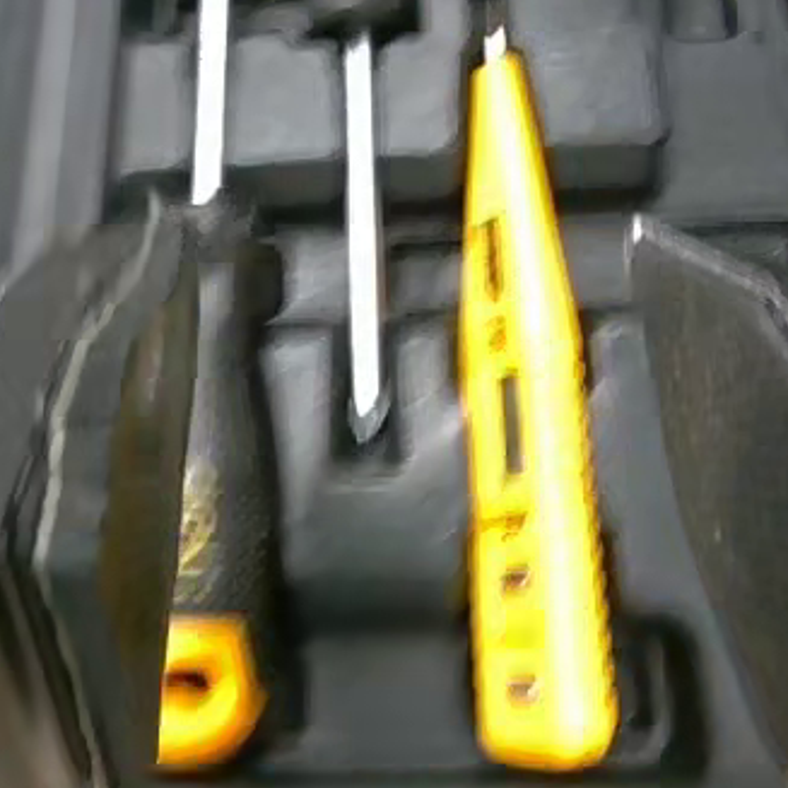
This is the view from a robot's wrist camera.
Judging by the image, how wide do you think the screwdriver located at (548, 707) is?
0.02 meters
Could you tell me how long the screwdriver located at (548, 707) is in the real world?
0.12 meters
